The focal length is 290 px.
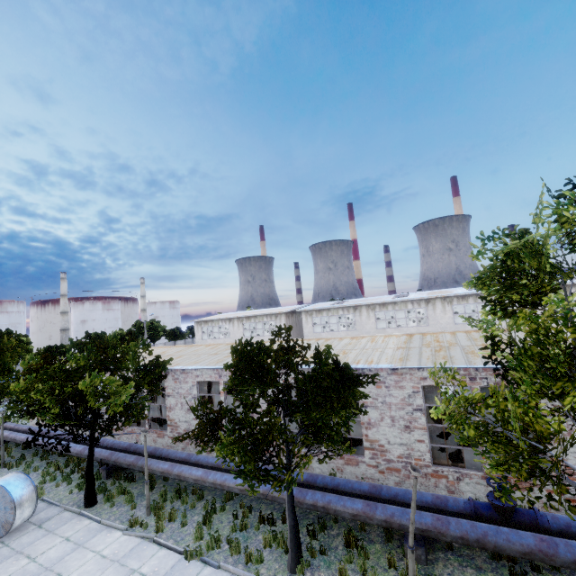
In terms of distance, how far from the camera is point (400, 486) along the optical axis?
11.7m

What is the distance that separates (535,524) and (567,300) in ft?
21.9

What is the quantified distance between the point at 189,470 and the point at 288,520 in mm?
5831

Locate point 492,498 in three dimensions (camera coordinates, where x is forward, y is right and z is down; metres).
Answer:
(8.68, 6.17, 6.33)

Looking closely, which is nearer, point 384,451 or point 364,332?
point 384,451

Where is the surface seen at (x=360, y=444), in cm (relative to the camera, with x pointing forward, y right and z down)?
(1536, 386, 833)

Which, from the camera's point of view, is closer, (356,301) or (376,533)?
(376,533)

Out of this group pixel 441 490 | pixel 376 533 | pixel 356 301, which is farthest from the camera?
pixel 356 301

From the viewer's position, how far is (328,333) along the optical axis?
36.5m

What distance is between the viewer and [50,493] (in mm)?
14086

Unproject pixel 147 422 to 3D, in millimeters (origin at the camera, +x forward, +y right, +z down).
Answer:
(18469, -9032, 8628)

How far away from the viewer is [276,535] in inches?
387

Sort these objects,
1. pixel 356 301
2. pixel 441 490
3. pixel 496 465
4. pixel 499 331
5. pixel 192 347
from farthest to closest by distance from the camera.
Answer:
pixel 356 301, pixel 192 347, pixel 441 490, pixel 499 331, pixel 496 465

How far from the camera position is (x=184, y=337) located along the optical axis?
258ft

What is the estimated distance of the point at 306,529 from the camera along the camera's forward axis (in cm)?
1016

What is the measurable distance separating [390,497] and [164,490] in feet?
31.9

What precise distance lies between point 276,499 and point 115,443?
11183 millimetres

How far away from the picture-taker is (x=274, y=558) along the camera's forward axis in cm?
908

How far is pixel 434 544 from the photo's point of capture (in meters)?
9.05

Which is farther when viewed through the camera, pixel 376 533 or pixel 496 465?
pixel 376 533

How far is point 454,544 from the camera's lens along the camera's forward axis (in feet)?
29.4

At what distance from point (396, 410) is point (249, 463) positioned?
7.42 m

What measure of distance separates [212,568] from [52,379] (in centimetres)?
904
